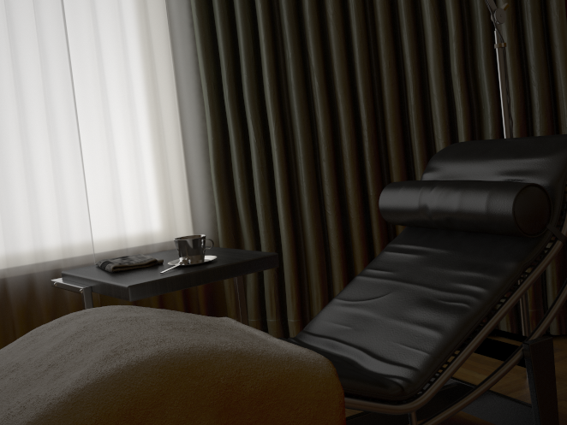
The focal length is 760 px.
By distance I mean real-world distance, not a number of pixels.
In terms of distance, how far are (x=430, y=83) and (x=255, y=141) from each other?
2.47 ft

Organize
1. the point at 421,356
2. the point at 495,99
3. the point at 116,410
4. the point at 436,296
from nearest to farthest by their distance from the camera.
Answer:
1. the point at 116,410
2. the point at 421,356
3. the point at 436,296
4. the point at 495,99

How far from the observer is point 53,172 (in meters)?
3.02

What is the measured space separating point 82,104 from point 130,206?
46 cm

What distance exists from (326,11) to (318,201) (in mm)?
773

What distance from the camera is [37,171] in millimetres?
3019

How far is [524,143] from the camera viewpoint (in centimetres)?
200

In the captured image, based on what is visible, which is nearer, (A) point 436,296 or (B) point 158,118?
(A) point 436,296

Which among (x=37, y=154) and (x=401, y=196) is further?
(x=37, y=154)

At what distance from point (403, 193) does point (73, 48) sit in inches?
64.5

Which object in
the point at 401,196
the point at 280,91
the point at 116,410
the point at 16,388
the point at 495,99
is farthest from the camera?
the point at 280,91

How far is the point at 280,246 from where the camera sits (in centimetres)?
322

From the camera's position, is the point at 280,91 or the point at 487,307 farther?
the point at 280,91

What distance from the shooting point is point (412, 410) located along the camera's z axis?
1609mm

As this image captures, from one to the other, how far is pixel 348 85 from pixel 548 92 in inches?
30.5

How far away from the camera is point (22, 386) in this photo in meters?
1.45

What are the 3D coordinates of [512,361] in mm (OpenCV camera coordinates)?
(526, 341, 1736)

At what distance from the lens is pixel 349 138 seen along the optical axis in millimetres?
3046

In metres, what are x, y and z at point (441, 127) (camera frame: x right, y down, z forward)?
(0.63, -0.34, 2.96)

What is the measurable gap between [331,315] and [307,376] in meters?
0.61

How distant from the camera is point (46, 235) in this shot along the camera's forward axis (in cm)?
305

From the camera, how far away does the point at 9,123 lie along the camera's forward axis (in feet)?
9.74

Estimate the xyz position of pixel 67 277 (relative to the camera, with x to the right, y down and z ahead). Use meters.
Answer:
(-0.68, 0.20, 2.43)
